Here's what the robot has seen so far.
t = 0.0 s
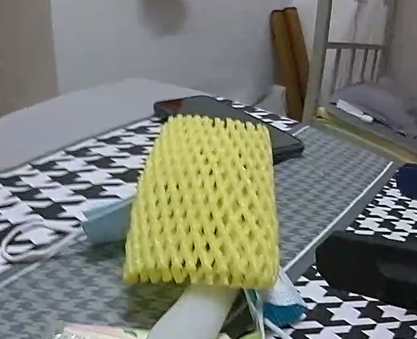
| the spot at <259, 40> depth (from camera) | 208.4 cm |
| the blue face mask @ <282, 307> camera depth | 16.6 cm |
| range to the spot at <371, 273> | 10.0 cm |
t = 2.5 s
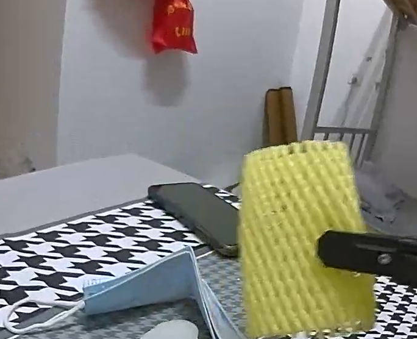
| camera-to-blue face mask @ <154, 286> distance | 25.3 cm |
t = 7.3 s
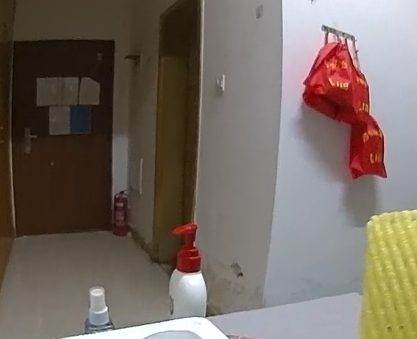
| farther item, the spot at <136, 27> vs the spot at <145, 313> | the spot at <136, 27> |
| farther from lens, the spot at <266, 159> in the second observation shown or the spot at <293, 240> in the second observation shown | the spot at <266, 159> in the second observation shown |
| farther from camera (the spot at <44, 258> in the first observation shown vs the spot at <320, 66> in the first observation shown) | the spot at <320, 66> in the first observation shown |
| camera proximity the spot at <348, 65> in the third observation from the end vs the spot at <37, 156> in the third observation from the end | the spot at <37, 156> in the third observation from the end |
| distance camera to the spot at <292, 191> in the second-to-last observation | 20.6 cm |
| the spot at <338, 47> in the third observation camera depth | 151.3 cm |
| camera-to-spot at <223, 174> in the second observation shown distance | 217.8 cm |
